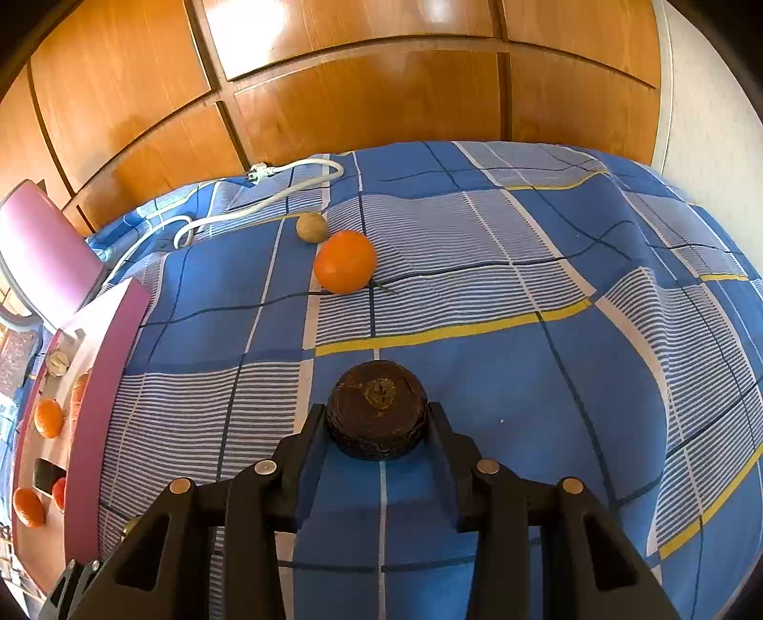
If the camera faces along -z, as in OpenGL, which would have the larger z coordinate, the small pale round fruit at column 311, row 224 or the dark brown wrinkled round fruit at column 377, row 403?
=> the dark brown wrinkled round fruit
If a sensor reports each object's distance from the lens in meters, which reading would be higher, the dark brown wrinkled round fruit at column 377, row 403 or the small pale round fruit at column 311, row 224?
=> the small pale round fruit
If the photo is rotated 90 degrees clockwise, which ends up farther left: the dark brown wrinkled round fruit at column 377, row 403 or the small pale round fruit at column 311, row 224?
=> the dark brown wrinkled round fruit
